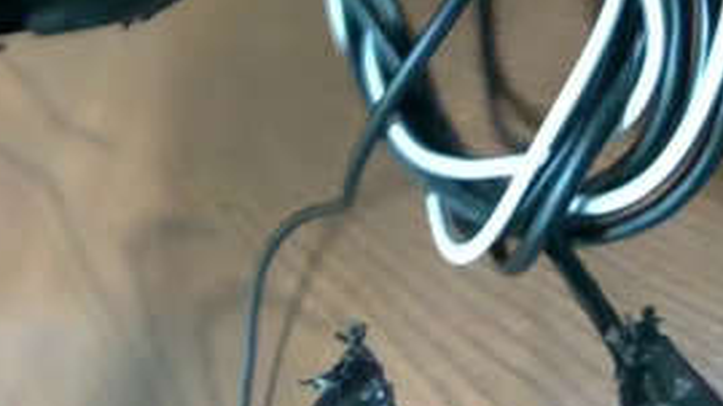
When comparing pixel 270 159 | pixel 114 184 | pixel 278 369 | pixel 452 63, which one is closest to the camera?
pixel 452 63

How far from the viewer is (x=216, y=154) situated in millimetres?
432

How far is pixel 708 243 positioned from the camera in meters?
0.208

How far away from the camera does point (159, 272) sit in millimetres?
457

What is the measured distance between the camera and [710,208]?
0.685 feet

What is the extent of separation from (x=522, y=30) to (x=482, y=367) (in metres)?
0.106

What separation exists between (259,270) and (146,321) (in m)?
0.105

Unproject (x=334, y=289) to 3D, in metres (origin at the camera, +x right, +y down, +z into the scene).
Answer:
(-0.009, 0.031, 0.332)

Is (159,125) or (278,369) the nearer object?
(278,369)

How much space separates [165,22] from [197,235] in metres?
0.156

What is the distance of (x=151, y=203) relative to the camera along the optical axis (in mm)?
481

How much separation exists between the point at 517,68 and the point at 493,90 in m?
0.011

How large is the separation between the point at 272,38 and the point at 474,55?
0.145 meters

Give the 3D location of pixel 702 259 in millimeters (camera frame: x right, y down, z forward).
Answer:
(84, 14, 208)

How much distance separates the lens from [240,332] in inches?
15.04

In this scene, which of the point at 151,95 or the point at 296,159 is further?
the point at 151,95

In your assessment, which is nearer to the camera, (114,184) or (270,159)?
(270,159)

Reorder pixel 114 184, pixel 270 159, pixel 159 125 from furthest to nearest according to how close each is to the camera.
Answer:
pixel 114 184 → pixel 159 125 → pixel 270 159

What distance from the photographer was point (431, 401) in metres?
0.279

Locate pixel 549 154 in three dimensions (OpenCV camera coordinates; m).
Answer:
(0.035, -0.009, 0.159)

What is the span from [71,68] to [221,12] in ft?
0.735

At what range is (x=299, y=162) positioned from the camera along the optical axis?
14.52 inches

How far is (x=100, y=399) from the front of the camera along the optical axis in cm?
48.2
